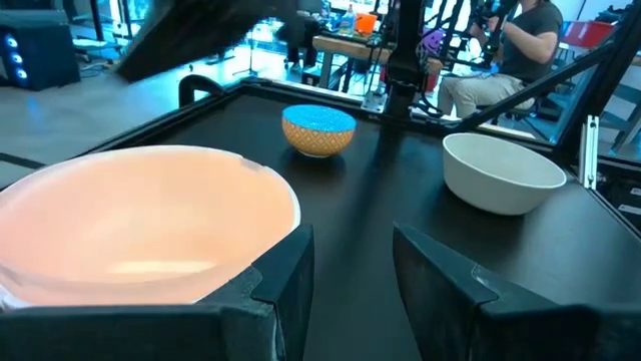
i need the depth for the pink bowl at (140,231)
Roughly 29.4 cm
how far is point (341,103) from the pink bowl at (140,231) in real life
Roughly 64.9 cm
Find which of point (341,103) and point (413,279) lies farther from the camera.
Point (341,103)
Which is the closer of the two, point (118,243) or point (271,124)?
Point (118,243)
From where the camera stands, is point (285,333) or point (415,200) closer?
Point (285,333)
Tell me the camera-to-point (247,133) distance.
Roughly 61.8 cm
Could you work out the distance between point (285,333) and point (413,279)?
Roughly 3.8 cm
